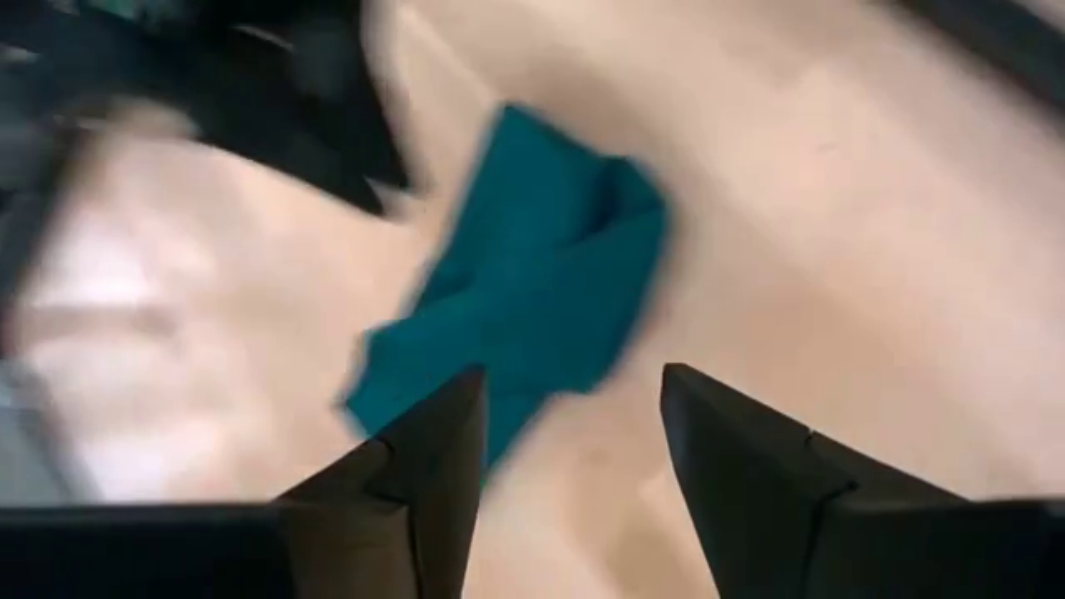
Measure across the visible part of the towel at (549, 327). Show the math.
Physical size ≈ 12.3 cm
Endpoints: (438, 262), (612, 364)
Size in pixels = √((612 − 438)² + (364 − 262)²) = 202 px
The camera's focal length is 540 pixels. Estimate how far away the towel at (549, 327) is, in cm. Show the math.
Distance from the camera = focal length × physical size ÷ size in pixels = 540 × 12.3 ÷ 202 = 32.9 cm
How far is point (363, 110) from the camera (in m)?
0.187
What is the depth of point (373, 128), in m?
0.192
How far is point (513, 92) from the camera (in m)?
0.310
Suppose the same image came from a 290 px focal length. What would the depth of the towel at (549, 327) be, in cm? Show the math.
Distance from the camera = focal length × physical size ÷ size in pixels = 290 × 12.3 ÷ 202 = 17.7 cm
